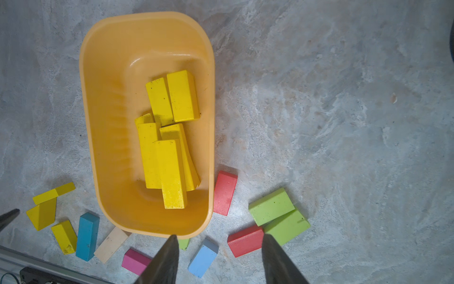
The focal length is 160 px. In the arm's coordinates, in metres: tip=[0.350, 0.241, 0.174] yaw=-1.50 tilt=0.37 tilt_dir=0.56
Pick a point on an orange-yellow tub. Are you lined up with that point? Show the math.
Orange-yellow tub: at (136, 47)
Going straight down, the gripper lands at: (240, 168)
Offset right in the image ≈ -0.143 m
Offset up in the image ≈ 0.160 m
Image right, in the arm's axes = (cos(yaw), sin(yaw)) = (cos(-1.50), sin(-1.50)) = (0.071, -0.997)
Image up, in the arm's axes = (-sin(yaw), cos(yaw)) = (0.997, 0.071)
Move = offset right × image right + offset up × image up = -0.143 × (0.071, -0.997) + 0.160 × (0.997, 0.071) = (0.149, 0.154) m
Target = tip + move = (0.350, 0.241) + (0.149, 0.154) = (0.499, 0.395) m
Distance to move = √(0.149² + 0.154²) = 0.214 m
Lined up (within 0.02 m)? 0.214 ≥ 0.02, so no
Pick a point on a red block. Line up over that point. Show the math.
Red block: at (245, 241)
Going straight down, the gripper lands at: (240, 168)
Offset right in the image ≈ 0.010 m
Offset up in the image ≈ -0.106 m
Image right, in the arm's axes = (cos(yaw), sin(yaw)) = (cos(-1.50), sin(-1.50)) = (0.071, -0.997)
Image up, in the arm's axes = (-sin(yaw), cos(yaw)) = (0.997, 0.071)
Move = offset right × image right + offset up × image up = 0.010 × (0.071, -0.997) + (-0.106) × (0.997, 0.071) = (-0.105, -0.017) m
Target = tip + move = (0.350, 0.241) + (-0.105, -0.017) = (0.245, 0.224) m
Distance to move = √((-0.105)² + (-0.017)²) = 0.106 m
Already lined up (within 0.02 m)? 0.106 ≥ 0.02, so no
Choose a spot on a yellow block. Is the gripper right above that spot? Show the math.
Yellow block: at (168, 147)
Going straight down, the gripper lands at: (240, 168)
Offset right in the image ≈ -0.091 m
Offset up in the image ≈ 0.036 m
Image right, in the arm's axes = (cos(yaw), sin(yaw)) = (cos(-1.50), sin(-1.50)) = (0.071, -0.997)
Image up, in the arm's axes = (-sin(yaw), cos(yaw)) = (0.997, 0.071)
Move = offset right × image right + offset up × image up = -0.091 × (0.071, -0.997) + 0.036 × (0.997, 0.071) = (0.029, 0.093) m
Target = tip + move = (0.350, 0.241) + (0.029, 0.093) = (0.379, 0.334) m
Distance to move = √(0.029² + 0.093²) = 0.097 m
Lined up (within 0.02 m)? 0.097 ≥ 0.02, so no
